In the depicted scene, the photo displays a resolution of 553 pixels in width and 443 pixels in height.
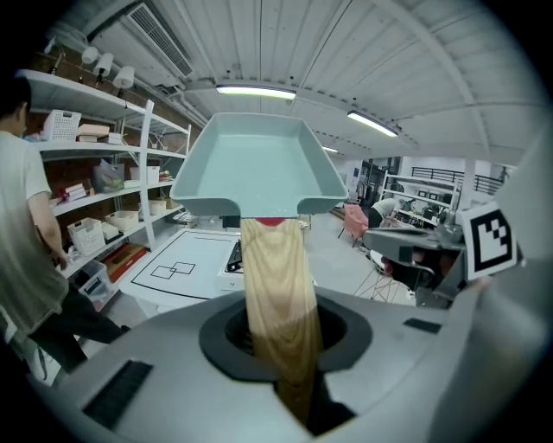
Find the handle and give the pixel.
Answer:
[274,285]

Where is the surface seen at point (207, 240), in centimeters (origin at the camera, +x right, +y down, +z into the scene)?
(-42.5, 11.8, 72.3)

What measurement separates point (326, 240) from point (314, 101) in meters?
2.845

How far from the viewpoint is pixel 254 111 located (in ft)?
9.287

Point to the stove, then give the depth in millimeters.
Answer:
(235,255), 501 millimeters

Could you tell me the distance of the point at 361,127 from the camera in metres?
2.617

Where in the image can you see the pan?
(260, 164)

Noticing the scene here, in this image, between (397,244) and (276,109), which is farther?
(276,109)

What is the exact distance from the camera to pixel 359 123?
2.455 metres

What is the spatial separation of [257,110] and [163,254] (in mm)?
3804

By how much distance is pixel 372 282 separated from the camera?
1631 millimetres

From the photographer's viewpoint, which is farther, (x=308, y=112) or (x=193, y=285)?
(x=308, y=112)

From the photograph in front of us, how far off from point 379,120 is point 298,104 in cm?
185.4

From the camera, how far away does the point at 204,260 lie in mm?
559

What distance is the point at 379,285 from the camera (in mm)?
1572

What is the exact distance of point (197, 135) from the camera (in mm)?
3054

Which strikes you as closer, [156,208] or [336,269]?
[156,208]

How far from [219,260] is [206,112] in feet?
14.414

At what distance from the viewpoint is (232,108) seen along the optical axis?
2.705 metres

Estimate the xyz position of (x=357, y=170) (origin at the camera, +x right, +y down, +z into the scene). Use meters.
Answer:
(3.760, -2.422, 5.504)
